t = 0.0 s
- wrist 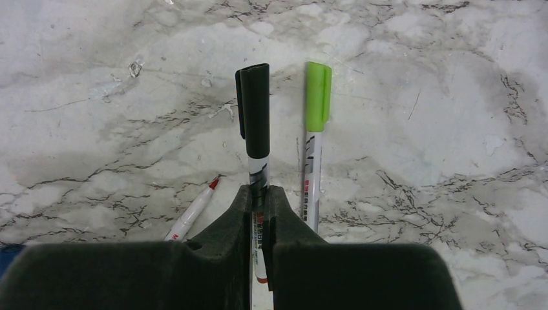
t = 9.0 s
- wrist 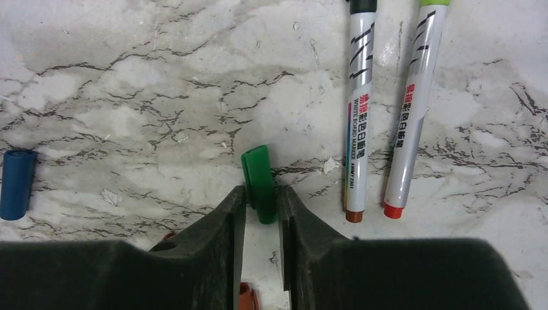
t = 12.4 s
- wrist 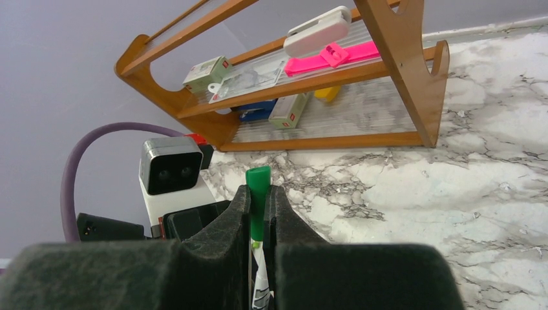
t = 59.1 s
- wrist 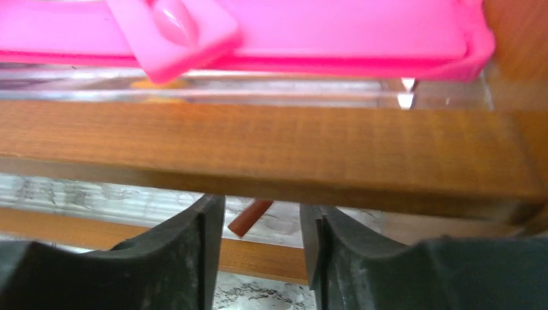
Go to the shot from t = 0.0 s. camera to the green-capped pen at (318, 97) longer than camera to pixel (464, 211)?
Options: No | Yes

No

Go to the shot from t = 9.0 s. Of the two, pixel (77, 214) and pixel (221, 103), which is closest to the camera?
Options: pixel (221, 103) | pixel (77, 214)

pixel (221, 103)

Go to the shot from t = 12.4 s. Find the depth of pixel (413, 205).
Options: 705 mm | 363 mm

363 mm

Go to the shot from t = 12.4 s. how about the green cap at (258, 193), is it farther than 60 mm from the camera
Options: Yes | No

Yes

